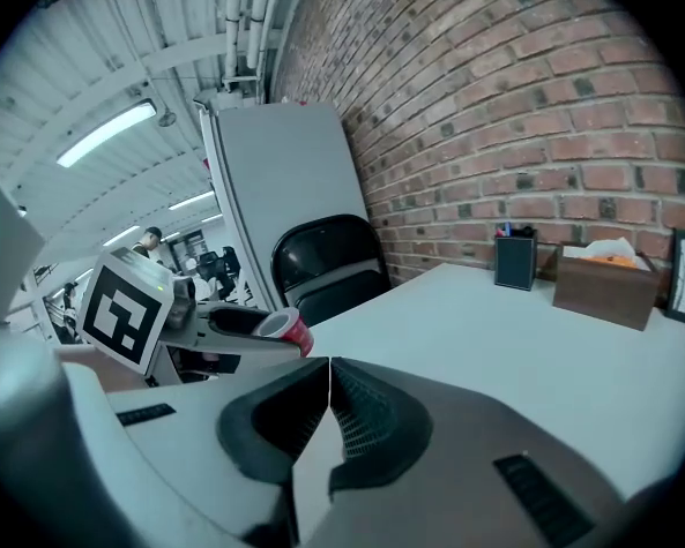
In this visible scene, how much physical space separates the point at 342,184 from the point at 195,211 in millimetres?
4710

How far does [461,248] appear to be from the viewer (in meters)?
0.490

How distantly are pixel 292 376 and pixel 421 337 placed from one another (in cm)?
27.0

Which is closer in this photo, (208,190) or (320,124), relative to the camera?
(320,124)

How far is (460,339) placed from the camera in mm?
249

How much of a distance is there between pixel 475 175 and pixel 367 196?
504mm

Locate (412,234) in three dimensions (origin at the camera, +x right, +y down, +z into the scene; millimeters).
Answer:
(276, -152, 652)

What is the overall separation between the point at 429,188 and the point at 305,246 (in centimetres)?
45.8

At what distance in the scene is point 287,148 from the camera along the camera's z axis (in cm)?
54.8

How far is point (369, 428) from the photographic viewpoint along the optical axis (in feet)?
0.215

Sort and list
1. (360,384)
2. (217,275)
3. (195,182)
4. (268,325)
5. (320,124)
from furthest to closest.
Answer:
1. (195,182)
2. (217,275)
3. (320,124)
4. (268,325)
5. (360,384)

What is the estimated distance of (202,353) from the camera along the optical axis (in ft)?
0.364

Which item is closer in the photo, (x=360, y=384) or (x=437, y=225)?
(x=360, y=384)

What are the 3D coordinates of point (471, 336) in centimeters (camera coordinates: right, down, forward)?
(21.4, 10.3, 24.6)

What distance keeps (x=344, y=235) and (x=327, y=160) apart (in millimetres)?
316

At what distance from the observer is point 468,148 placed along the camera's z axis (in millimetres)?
344

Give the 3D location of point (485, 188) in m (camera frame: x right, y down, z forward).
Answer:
(0.371, -0.217, 0.356)

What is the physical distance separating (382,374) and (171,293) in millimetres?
142

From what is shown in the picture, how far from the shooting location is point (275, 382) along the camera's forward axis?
0.233 ft

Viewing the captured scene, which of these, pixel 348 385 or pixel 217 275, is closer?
pixel 348 385

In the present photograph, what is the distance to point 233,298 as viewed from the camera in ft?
9.643

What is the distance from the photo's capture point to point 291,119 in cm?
53.0

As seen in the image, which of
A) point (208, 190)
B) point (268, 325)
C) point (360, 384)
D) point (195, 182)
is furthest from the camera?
point (208, 190)
